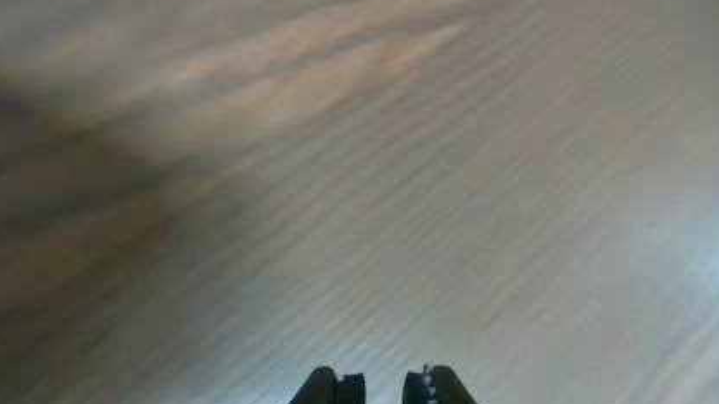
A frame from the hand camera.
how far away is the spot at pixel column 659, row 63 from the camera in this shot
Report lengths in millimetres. About 247mm
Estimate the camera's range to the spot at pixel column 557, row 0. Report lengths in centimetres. About 23.0cm
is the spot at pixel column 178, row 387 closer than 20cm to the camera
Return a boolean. True
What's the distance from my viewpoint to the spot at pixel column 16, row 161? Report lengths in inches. About 5.7in
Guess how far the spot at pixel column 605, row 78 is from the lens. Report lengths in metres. About 0.232m
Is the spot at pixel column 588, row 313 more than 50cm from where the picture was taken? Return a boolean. False
